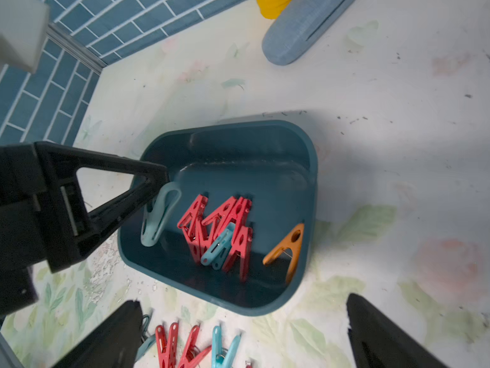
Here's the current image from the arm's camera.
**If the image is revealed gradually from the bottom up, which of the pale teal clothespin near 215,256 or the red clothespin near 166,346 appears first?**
the red clothespin

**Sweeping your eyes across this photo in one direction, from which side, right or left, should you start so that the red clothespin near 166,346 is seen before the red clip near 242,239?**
left

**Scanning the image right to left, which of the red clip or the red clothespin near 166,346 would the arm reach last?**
the red clothespin

